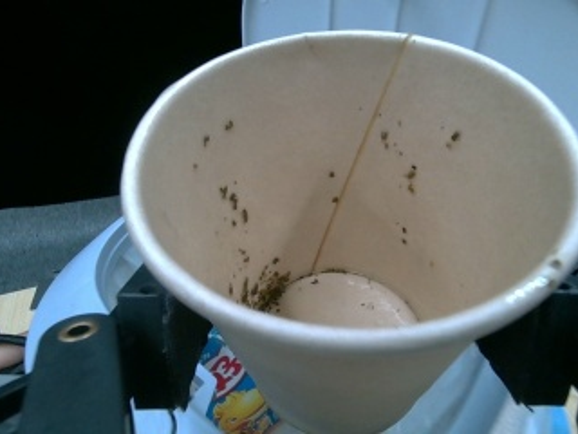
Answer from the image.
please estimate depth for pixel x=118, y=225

Around 0.7 feet.

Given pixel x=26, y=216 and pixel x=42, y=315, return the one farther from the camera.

Pixel x=26, y=216.

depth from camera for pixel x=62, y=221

Around 4.8 feet.

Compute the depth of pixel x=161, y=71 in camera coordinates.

Around 4.2 feet.

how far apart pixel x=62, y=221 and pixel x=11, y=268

Around 0.8 feet.

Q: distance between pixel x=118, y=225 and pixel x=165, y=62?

Around 4.0 feet.

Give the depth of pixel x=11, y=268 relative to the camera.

Around 4.3 feet.

